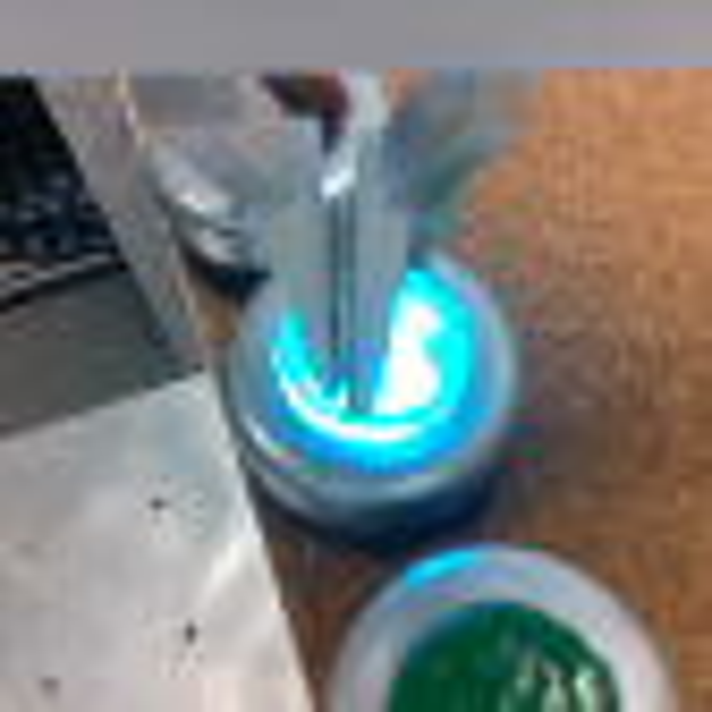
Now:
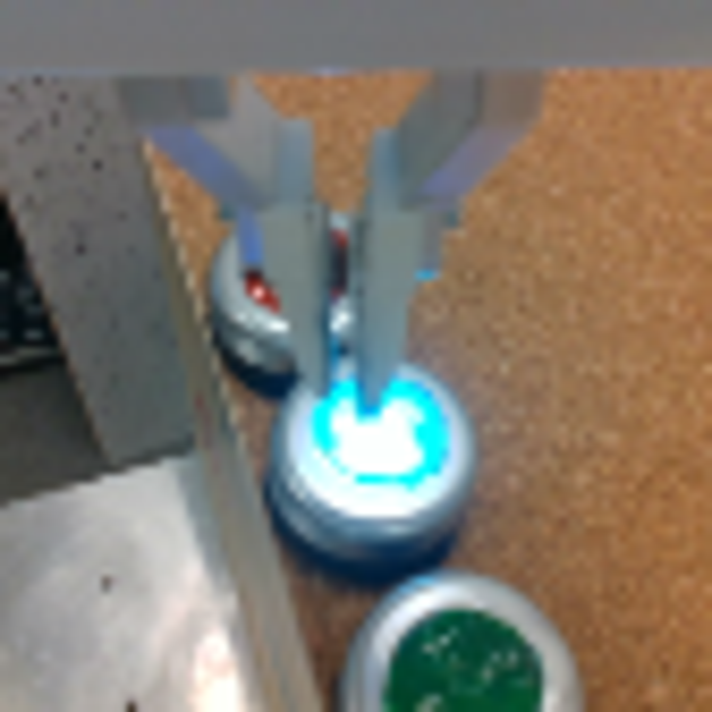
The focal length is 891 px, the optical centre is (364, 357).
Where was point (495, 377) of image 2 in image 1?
[554, 257]
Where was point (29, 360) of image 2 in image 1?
[97, 266]
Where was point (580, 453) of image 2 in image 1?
[675, 356]
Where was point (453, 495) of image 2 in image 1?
[485, 433]
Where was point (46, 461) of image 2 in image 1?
[123, 368]
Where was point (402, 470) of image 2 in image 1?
[408, 401]
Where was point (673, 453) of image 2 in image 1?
out of view
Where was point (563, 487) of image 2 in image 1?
[651, 405]
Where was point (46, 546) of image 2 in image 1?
[92, 465]
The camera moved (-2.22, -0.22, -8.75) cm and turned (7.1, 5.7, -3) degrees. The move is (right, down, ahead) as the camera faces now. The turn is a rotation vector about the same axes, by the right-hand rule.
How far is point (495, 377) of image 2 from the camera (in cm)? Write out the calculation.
In image 1: (554, 257)
Lens distortion: small
Without the rotation = (554, 257) rotated by (-7.1, -5.7, 3) degrees = (464, 376)
Disparity in x = 464 − 495 = -31 px
Pixels from centre = 464 − 364 = 100 px
Depth = (focal length × move right − pixels from centre × move ahead) / disparity = (891 × (-2.22) − 100 × (-8.75)) / (-31) = (-1978.02 − (-875)) / (-31) = -1103.02 / (-31) = 35.6 cm
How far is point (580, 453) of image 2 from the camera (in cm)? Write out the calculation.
In image 1: (675, 356)
Lens distortion: small
Without the rotation = (675, 356) rotated by (-7.1, -5.7, 3) degrees = (577, 479)
Disparity in y = 479 − 453 = 26 px
Pixels from centre = 479 − 357 = 122 px
Depth = (focal length × move down − pixels from centre × move ahead) / disparity = (891 × (-0.22) − 122 × (-8.75)) / 26 = (-196.02 − (-1067.5)) / 26 = 871.48 / 26 = 33.5 cm
